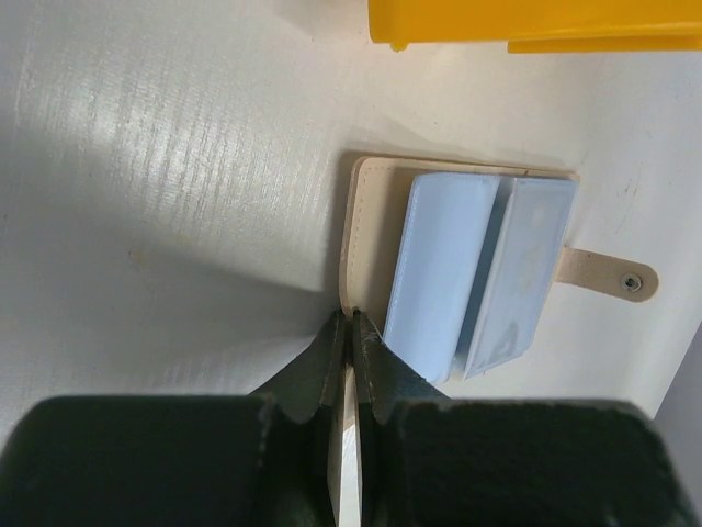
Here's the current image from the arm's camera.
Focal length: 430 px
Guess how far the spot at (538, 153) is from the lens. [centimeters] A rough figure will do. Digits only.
19
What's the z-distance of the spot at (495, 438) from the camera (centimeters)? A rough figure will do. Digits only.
3
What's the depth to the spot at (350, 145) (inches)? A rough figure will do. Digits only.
5
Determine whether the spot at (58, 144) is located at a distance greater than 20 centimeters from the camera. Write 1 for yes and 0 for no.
0
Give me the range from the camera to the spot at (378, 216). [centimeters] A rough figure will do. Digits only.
14
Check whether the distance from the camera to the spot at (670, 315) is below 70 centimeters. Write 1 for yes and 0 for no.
1
